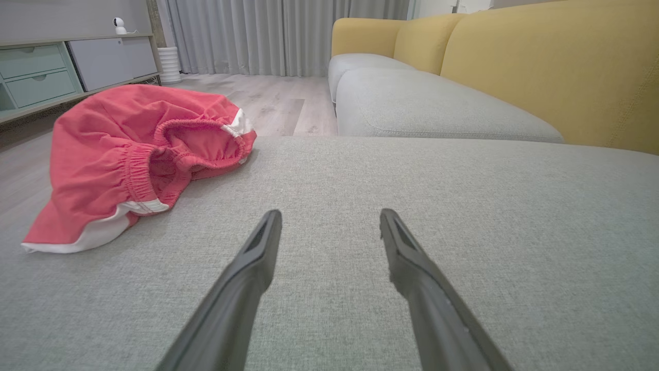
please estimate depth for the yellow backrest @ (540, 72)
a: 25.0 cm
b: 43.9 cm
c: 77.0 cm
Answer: c
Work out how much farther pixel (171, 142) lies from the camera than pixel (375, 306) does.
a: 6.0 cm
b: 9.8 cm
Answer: b
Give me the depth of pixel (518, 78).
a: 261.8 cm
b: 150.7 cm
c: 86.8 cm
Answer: c
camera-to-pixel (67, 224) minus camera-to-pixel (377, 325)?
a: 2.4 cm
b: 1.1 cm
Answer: a
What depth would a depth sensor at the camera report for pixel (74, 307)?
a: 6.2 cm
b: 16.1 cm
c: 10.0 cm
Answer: b
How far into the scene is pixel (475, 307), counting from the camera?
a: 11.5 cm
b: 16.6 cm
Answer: b
